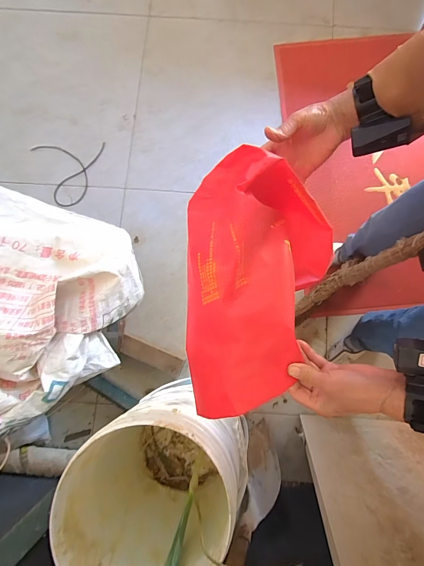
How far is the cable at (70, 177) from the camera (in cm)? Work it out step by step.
Opposite edges: (30, 149), (104, 149)
Real size ~ 30.4 cm
Size in pixels = 104 - 30 = 74 px
Focal length ~ 300 px
Distance = focal length * real size / size in pixels = 300 * 30.4 / 74 = 123.2 cm
